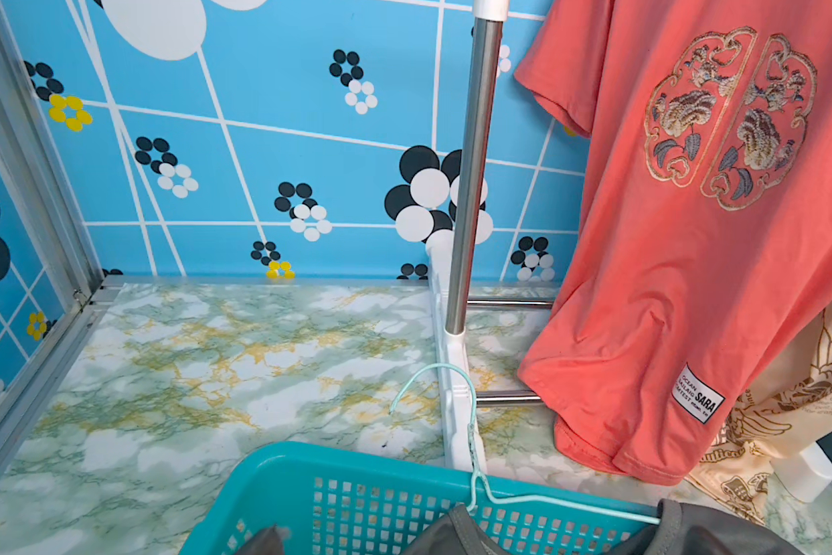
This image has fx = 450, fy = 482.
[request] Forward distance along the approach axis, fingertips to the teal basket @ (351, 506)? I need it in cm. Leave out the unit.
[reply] 17.4
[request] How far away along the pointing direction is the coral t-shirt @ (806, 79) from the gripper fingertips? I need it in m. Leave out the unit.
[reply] 0.318
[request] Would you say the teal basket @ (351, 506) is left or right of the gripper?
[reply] left
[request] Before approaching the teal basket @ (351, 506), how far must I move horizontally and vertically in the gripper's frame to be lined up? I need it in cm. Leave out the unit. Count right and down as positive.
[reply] [-9.2, 19.9]
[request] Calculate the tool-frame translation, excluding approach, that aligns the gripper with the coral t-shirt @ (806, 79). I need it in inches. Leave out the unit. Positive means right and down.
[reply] [10.2, -2.8]
